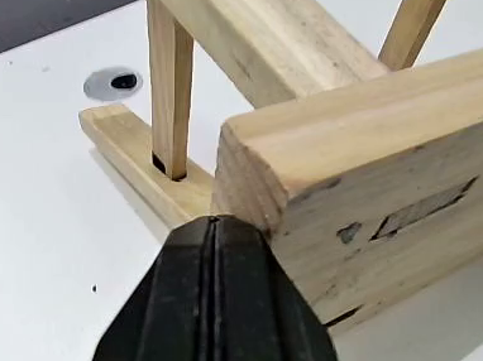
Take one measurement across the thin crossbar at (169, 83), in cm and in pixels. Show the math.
Real size ≈ 2.2 cm
Edge pixels: (150, 84), (191, 82)
Size in the image = √((191 − 150)² + (84 − 82)²) = 41 px
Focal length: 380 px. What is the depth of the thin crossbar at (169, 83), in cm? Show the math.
Distance = focal length × real size / size in the image = 380 × 2.2 / 41 = 20.4 cm
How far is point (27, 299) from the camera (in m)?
0.24
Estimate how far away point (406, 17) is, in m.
0.21
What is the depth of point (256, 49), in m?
0.11
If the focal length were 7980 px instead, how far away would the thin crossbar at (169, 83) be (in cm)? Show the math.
Distance = focal length × real size / size in the image = 7980 × 2.2 / 41 = 428.2 cm
